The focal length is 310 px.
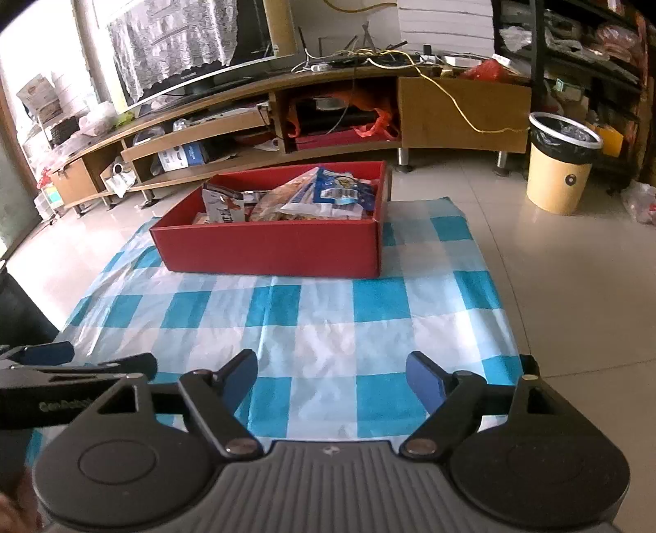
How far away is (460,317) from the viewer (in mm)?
271

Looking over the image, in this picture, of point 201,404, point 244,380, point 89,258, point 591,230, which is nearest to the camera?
point 201,404

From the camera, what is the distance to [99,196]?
47.67 inches

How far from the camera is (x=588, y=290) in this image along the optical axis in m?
0.558

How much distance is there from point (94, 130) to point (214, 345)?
1534 mm

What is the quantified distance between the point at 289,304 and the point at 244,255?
0.248ft

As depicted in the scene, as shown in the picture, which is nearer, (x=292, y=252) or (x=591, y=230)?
(x=292, y=252)

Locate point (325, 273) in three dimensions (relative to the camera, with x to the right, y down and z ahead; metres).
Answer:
(-0.006, -0.011, 0.322)

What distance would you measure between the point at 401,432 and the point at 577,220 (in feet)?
3.146

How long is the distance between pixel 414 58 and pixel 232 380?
3.574 ft

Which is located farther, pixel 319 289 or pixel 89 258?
pixel 89 258

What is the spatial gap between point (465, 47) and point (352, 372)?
1279 mm

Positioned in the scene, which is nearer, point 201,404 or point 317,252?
point 201,404

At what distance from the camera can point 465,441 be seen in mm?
54

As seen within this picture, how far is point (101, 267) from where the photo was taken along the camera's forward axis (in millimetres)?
946

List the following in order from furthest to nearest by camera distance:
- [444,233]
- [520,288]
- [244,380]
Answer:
[520,288] > [444,233] > [244,380]

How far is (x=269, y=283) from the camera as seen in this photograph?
33.7 cm

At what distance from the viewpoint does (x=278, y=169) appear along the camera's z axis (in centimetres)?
43.7

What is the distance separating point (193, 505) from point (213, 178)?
498 mm

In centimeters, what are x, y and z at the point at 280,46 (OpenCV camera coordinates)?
(-18.0, -85.6, 84.3)

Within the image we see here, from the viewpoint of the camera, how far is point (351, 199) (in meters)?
0.315

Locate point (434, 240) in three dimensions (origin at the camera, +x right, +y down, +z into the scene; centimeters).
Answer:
(12.6, -5.3, 35.6)

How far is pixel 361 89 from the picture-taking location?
865 mm
